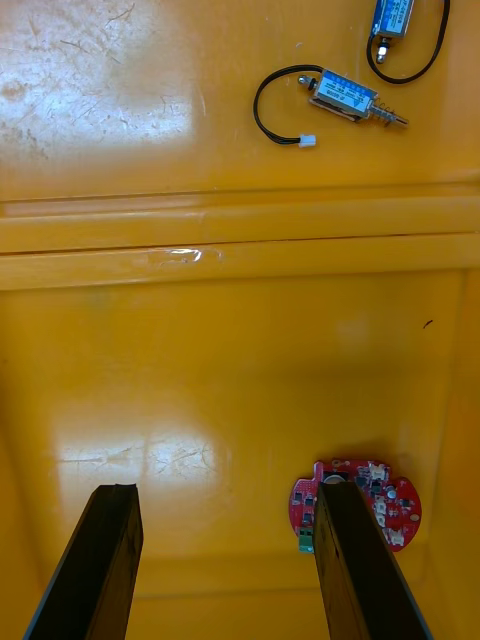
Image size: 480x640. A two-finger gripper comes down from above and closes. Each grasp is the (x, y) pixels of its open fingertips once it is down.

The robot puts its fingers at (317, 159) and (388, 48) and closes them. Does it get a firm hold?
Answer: No

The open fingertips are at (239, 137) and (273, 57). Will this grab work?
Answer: No

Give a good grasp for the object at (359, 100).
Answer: [[338, 138], [367, 68]]

